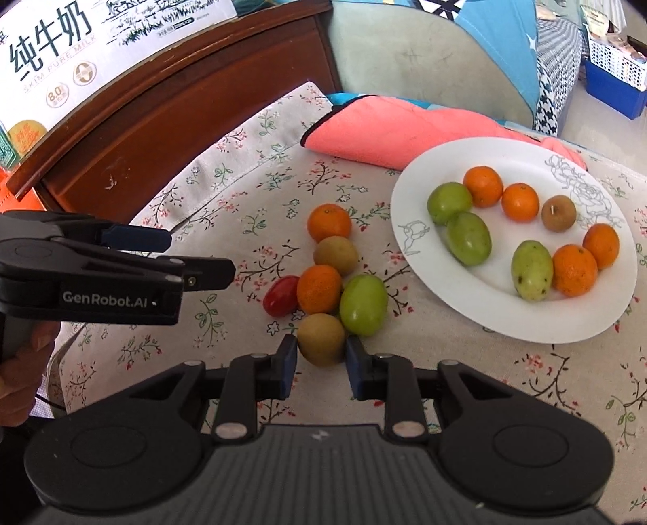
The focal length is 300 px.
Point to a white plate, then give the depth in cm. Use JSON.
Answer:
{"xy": [506, 311], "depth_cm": 14.6}

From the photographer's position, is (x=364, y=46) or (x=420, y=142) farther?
(x=364, y=46)

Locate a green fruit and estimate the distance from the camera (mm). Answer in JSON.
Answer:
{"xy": [363, 305], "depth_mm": 162}

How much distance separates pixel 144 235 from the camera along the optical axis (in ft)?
0.62

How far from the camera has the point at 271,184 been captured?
0.30 m

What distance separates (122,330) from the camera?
236 millimetres

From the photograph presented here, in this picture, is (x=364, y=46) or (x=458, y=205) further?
(x=364, y=46)

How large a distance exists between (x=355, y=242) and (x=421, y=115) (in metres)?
0.17

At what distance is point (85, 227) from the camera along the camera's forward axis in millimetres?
149

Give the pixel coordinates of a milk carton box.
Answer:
[61,61]

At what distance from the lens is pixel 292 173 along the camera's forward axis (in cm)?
30.7

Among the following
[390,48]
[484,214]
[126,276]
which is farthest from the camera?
[390,48]

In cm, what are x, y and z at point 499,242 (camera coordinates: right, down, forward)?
(12.5, -2.0, 18.1)

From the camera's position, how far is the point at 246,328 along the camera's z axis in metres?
0.20

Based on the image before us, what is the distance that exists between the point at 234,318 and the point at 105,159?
24.2 cm

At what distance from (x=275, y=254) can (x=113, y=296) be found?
151 millimetres

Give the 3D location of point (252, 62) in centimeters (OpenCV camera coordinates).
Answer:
(-8.8, -27.6, 32.1)

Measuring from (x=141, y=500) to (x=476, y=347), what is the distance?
0.541ft

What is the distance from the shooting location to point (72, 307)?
80 mm

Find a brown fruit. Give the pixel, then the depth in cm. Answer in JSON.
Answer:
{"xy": [336, 255], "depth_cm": 19.3}

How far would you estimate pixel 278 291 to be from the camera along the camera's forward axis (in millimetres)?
193

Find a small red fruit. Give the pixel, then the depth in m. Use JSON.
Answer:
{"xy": [281, 296], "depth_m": 0.191}
